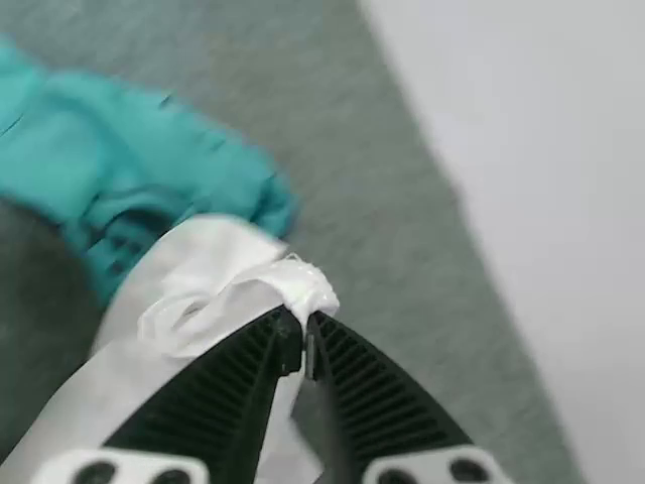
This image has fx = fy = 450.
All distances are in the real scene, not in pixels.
The Euclidean distance from the point at (84, 239) to the point at (286, 462) measures 20.3 cm.
Out of the point at (347, 155) and the point at (141, 225), the one further from the camera is the point at (347, 155).
The distance from the camera to the point at (118, 92) is 33.0 cm.
The point at (261, 36) and the point at (141, 225) are 25.2 cm apart.
